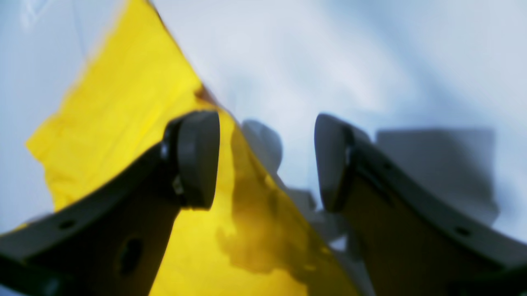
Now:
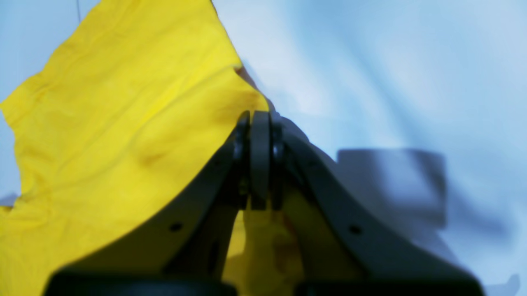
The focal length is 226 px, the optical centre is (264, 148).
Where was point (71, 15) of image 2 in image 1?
[85, 56]
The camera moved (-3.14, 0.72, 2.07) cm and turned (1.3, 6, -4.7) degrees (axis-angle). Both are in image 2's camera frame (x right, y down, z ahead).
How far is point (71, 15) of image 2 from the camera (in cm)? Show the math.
Match in image 1: (85, 56)
Lens distortion: small
Corrected for the turn = (85, 56) rotated by (-1.3, -6, 4.7) degrees = (54, 37)
Parallax in y = 37 - 15 = 22 px
Pixels from centre = 37 - 148 = -111 px
Depth = (focal length × move down - pixels from centre × move ahead) / parallax = (226 × 0.72 - (-111) × 2.07) / 22 = (162.72 - (-229.77)) / 22 = 392.49 / 22 = 17.8 cm
